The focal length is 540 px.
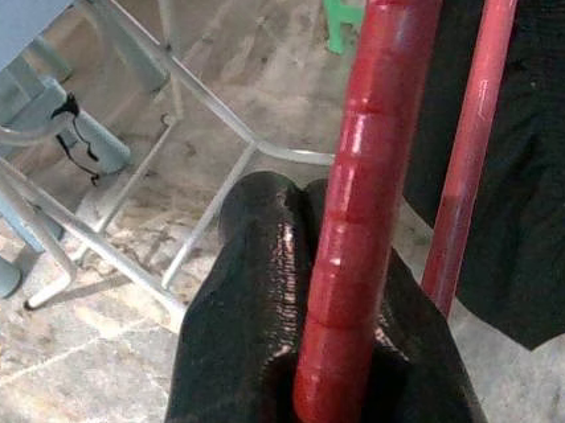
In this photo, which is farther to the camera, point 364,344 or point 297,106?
point 297,106

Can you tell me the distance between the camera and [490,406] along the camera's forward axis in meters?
0.804

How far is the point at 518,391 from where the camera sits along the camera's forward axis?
0.804 meters

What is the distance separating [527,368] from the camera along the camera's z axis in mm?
817

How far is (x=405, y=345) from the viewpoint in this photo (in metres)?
0.061

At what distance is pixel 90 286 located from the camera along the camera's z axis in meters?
1.163

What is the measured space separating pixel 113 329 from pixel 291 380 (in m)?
1.098

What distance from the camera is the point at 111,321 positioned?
1092 mm

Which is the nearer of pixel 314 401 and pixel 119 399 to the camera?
pixel 314 401

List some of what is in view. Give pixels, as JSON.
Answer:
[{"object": "red bar", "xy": [361, 189]}]

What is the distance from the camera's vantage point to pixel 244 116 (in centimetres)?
131.8

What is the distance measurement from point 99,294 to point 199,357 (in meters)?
1.159

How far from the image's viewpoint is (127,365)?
3.351 feet

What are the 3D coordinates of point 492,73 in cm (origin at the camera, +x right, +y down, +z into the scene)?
(5.0, -3.3, 12.8)

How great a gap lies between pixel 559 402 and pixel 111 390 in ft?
2.433

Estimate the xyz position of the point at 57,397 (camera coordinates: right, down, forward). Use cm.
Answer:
(-43.5, 35.8, 103.2)

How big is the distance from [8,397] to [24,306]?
204mm

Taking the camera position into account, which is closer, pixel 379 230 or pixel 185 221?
pixel 379 230
